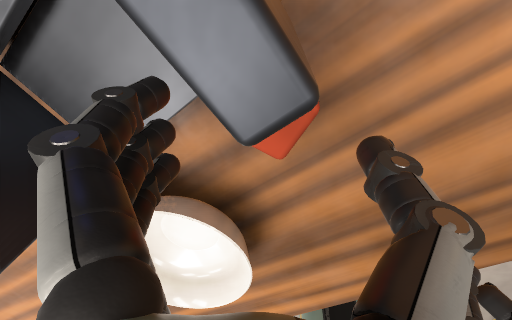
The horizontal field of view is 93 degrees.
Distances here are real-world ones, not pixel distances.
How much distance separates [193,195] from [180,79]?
0.133m

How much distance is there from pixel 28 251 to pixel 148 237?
222mm

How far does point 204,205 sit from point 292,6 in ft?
0.589

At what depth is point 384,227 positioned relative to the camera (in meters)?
0.266

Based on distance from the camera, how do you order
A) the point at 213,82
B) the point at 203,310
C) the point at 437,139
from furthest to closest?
1. the point at 203,310
2. the point at 437,139
3. the point at 213,82

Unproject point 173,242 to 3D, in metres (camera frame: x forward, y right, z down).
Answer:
(0.305, -0.103, 0.103)

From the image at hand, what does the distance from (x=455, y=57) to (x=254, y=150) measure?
0.166 m

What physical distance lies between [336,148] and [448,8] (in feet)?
0.391

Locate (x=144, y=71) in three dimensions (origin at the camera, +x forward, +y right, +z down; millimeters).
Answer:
(178, -82, -65)

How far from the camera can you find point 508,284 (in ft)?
5.253

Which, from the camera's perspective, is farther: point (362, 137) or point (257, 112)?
point (362, 137)

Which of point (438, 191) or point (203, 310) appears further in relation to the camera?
point (203, 310)

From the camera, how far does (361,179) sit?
235 mm

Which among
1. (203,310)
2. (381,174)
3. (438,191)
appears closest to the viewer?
(381,174)

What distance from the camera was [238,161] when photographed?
23.7cm

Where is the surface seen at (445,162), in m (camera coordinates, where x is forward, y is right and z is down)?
(0.217, 0.169, 0.002)

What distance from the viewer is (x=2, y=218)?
148 millimetres

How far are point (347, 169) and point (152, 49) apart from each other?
19.1 centimetres

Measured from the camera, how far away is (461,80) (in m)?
0.179

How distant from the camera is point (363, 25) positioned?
16.7 cm

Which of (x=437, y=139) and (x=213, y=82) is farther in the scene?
(x=437, y=139)

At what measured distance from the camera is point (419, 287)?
2.47 inches

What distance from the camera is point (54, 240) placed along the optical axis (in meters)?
0.045
